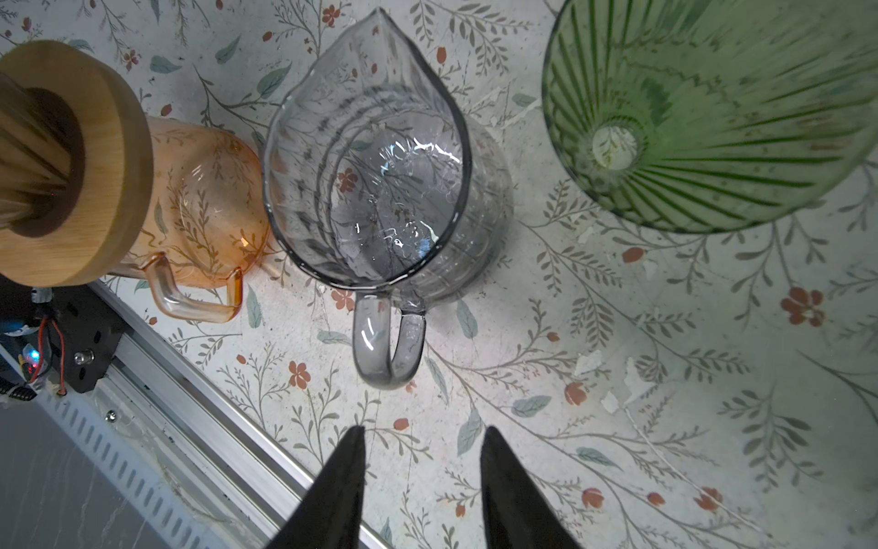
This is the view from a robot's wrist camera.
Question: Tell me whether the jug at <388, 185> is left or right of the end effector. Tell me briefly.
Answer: Going by the photo, left.

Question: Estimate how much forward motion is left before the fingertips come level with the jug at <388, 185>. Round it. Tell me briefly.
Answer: Roughly 6in ahead of the tips.

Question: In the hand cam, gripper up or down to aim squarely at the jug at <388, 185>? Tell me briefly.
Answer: Up.

